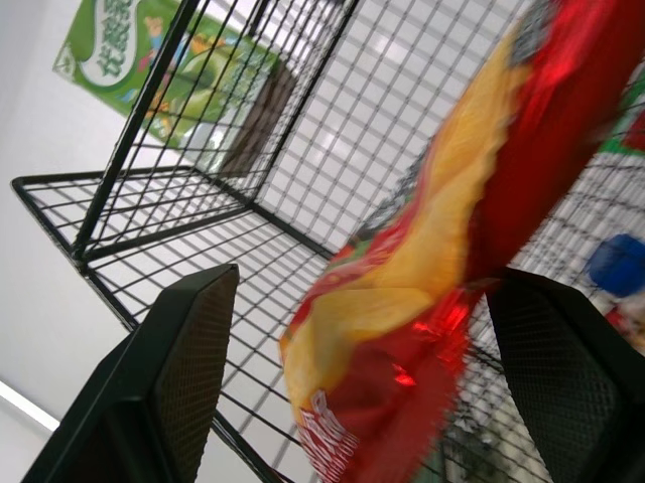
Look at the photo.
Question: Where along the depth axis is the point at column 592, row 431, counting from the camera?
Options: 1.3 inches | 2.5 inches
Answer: 2.5 inches

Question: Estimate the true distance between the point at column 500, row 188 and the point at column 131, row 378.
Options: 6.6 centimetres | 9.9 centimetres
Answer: 6.6 centimetres

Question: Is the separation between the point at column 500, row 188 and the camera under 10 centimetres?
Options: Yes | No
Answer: Yes

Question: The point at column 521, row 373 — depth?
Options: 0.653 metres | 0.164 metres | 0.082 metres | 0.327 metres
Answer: 0.082 metres

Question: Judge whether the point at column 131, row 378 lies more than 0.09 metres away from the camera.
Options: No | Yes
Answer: No

